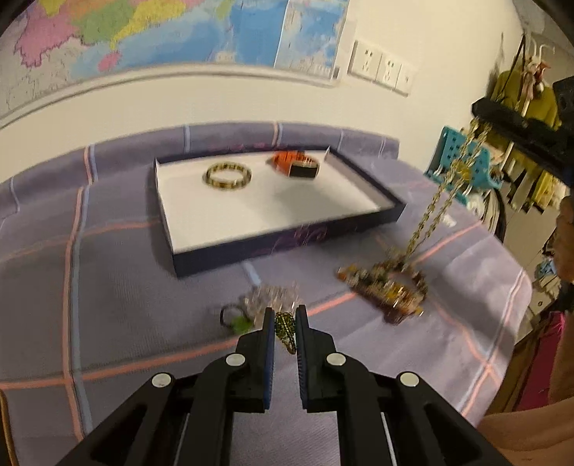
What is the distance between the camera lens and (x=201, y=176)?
0.997ft

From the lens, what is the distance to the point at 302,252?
0.235m

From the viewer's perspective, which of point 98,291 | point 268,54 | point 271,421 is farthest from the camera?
point 268,54

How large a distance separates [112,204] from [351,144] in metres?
0.512

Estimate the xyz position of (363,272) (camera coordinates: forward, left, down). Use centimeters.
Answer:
(21.9, -7.4, 3.7)

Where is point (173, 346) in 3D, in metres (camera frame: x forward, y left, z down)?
(0.137, 0.079, 0.077)

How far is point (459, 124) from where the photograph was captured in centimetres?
77.7

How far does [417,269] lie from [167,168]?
34.6 centimetres

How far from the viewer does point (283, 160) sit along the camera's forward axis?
13.50 inches

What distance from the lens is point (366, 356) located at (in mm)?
160

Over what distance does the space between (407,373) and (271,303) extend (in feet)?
0.424

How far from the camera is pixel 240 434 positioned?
103 millimetres

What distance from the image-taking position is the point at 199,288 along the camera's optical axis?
179mm

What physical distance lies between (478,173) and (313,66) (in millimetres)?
735

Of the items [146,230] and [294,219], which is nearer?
[146,230]

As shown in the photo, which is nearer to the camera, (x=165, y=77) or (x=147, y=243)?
(x=147, y=243)

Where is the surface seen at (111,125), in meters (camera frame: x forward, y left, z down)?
(0.276, 0.276, -0.181)

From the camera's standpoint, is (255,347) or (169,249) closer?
(255,347)

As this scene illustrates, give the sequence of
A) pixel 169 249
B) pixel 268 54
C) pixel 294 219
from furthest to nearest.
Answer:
1. pixel 268 54
2. pixel 294 219
3. pixel 169 249

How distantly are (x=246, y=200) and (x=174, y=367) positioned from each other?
0.202m

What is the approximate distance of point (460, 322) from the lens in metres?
0.197

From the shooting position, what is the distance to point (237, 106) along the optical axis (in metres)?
0.379

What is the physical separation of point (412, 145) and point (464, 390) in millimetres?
774
